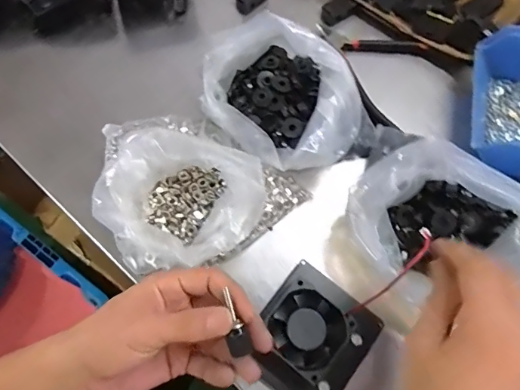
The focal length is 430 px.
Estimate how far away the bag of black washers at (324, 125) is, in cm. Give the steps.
Edge pixels: (200, 100), (361, 100)
Physical size ≈ 14.4 cm
Size in the image = 361 - 200 = 161 px
Depth = focal length * physical size / size in the image = 430 * 14.4 / 161 = 38.5 cm
